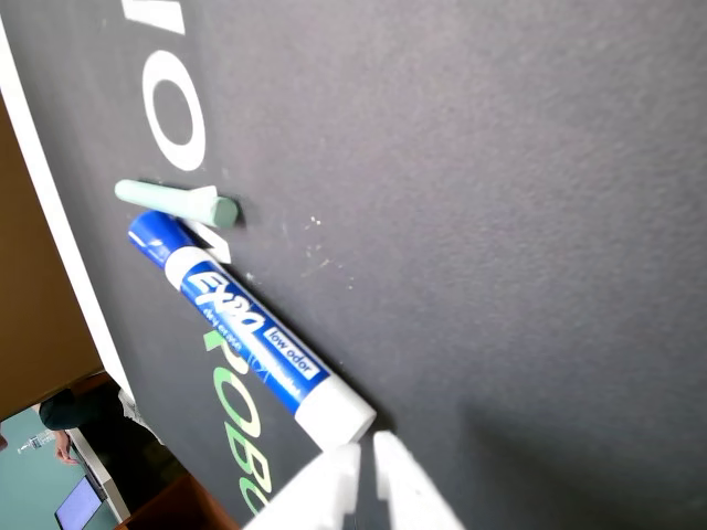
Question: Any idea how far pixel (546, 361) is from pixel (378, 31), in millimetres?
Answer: 72

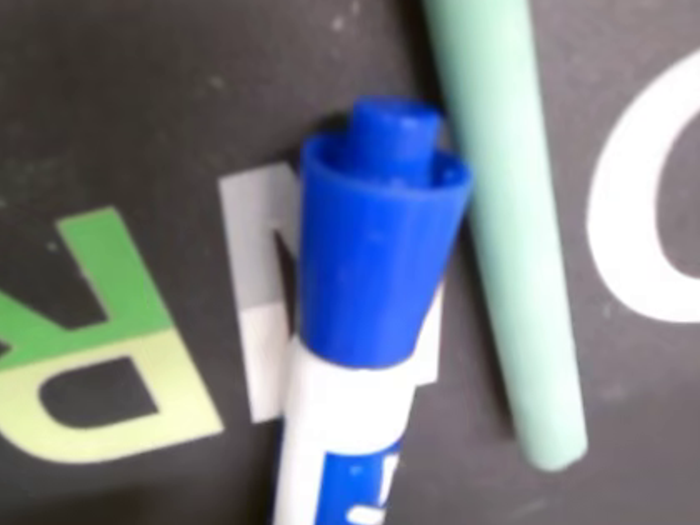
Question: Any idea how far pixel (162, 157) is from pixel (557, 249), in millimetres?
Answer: 49

